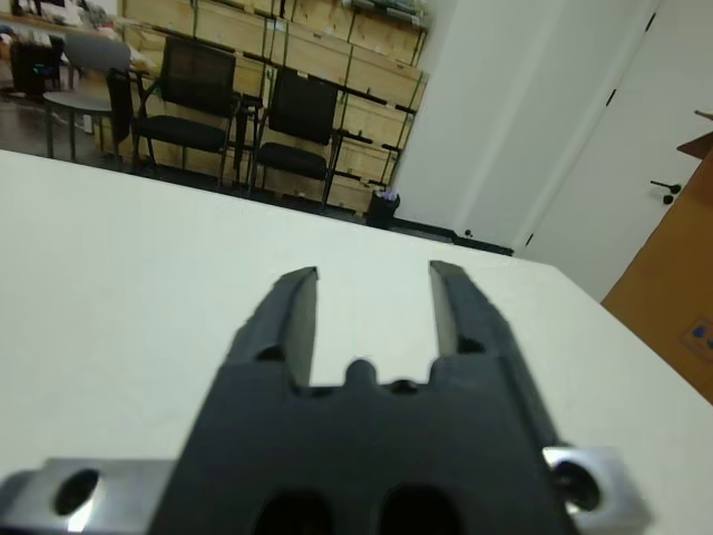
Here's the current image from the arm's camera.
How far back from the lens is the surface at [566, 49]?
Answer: Approximately 208.8 centimeters.
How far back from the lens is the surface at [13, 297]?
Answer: Approximately 24.3 centimeters.
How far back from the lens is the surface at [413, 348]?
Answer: Approximately 33.4 centimeters.
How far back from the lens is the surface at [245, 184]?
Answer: Approximately 224.0 centimeters.
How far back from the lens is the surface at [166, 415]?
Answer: Approximately 20.8 centimeters.
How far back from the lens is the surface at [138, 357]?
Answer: Approximately 23.5 centimeters.
